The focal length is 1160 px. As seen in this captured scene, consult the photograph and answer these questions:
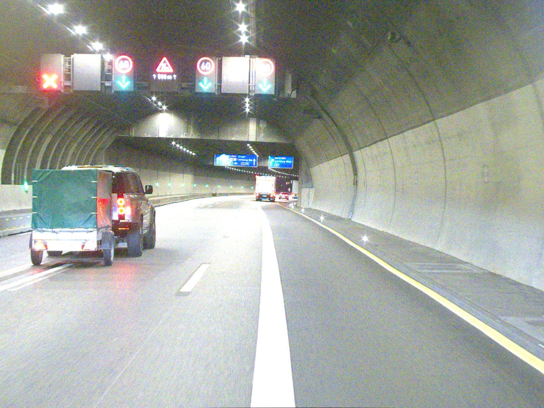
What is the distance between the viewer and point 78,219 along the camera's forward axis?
1972cm

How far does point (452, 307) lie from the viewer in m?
14.1

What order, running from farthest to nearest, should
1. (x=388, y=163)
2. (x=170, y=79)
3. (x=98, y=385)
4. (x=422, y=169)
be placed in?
(x=170, y=79) > (x=388, y=163) > (x=422, y=169) > (x=98, y=385)

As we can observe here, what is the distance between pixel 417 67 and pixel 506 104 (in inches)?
289

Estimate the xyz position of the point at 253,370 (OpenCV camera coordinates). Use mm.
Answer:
(-147, 1336, 9405)

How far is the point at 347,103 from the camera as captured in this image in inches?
1823

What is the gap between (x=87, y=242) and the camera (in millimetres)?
19792

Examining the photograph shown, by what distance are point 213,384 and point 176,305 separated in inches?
220

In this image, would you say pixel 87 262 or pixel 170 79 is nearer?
pixel 87 262

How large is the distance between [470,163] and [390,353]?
14801 mm

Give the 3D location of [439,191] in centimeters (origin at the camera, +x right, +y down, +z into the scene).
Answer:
(424, -31, 2940)

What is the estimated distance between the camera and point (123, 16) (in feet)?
151

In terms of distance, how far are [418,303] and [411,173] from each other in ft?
68.6

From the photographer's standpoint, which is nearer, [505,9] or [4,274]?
[505,9]

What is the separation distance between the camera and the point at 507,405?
26.2 feet

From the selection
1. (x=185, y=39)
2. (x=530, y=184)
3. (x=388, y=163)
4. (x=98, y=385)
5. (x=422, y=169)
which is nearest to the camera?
(x=98, y=385)

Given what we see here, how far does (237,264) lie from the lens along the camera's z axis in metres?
21.5

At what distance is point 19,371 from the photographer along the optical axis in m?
9.24

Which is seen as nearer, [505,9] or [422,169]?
[505,9]

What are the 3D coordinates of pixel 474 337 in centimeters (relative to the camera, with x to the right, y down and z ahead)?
(198, 130, 1137)

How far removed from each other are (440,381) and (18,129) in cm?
4910

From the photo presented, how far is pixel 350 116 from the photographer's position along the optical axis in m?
48.4

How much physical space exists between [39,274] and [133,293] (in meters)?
4.62
